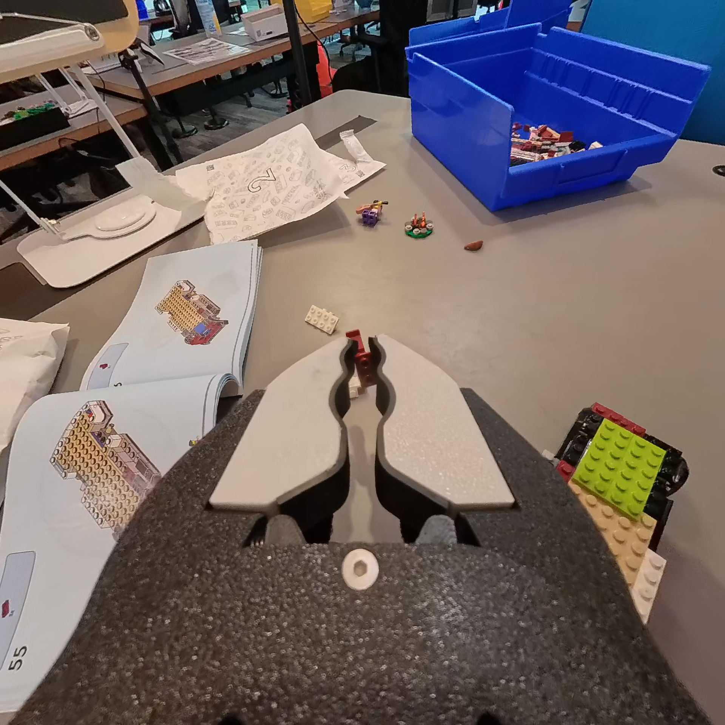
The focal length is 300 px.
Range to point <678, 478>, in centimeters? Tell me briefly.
The distance between the lens and point <678, 478> is 16.5 cm.

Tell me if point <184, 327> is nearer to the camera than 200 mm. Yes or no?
no

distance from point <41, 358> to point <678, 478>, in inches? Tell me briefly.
As the crow flies, point <41, 358> to point <678, 478> is 17.4 in.

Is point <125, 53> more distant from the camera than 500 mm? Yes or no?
yes

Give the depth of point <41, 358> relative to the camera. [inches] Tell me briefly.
Point <41, 358> appears at a camera distance of 9.6 in.

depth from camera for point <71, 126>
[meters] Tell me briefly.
From where the picture was taken, point <71, 126> is about 1.139 m away.

